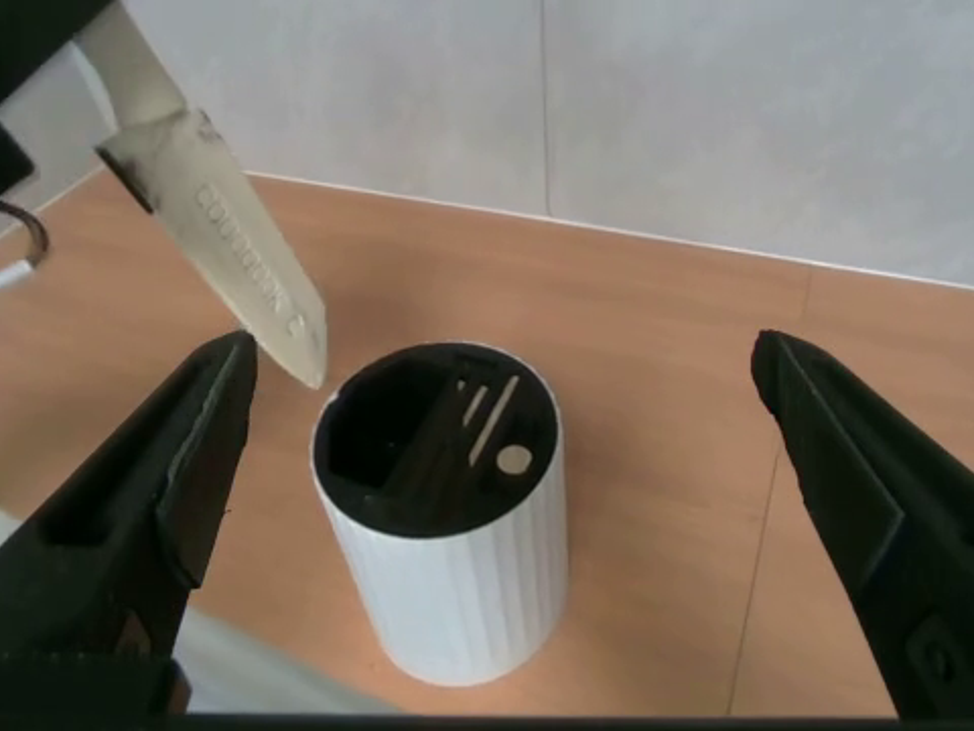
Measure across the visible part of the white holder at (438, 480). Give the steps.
Real size ≈ 24.2 cm
Edges: (431, 344), (449, 685)
Size in the image = √((449 − 431)² + (685 − 344)²) = 341 px
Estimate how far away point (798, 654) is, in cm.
46.7
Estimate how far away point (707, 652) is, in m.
0.476
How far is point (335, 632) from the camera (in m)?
0.524
